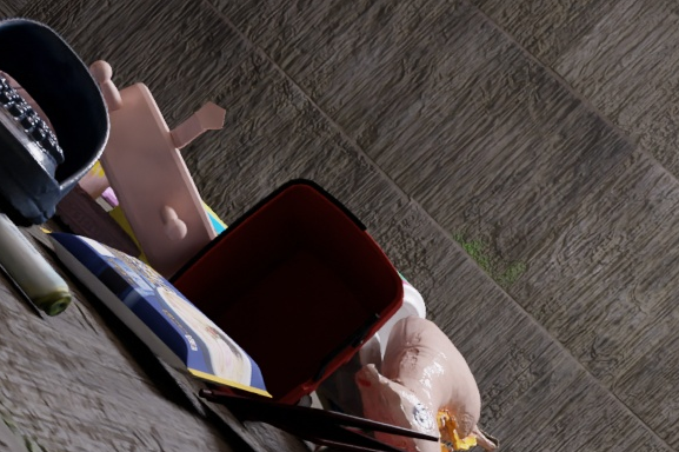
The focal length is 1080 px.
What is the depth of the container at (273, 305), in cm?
71.9
